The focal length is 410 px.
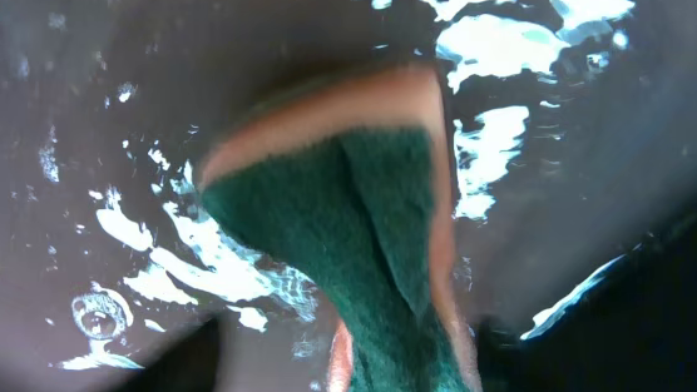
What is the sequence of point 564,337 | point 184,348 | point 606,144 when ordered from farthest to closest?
point 564,337, point 606,144, point 184,348

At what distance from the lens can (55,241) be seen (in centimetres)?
11.3

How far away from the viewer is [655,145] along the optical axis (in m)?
0.098

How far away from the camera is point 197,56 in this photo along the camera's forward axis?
0.090 meters

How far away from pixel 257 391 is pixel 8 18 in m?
0.128

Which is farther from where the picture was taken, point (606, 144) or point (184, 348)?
point (606, 144)

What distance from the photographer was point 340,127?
0.081 m

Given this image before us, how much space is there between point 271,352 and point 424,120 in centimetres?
9.2

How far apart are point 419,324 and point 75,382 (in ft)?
0.417

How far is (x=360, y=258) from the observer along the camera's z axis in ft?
0.282

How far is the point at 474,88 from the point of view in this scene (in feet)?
0.304

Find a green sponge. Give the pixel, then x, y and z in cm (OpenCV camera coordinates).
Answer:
(349, 249), at (0.0, 1.1, 8.6)

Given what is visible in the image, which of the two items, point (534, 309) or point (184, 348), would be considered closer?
point (184, 348)

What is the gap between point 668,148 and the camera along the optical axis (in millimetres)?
98

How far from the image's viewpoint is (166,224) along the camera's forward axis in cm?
11.1

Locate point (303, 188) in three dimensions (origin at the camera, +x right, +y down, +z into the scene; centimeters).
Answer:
(-0.9, -0.2, 8.4)

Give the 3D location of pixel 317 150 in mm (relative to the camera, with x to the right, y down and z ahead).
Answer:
(-6, -9, 81)

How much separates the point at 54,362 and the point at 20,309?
0.077 ft
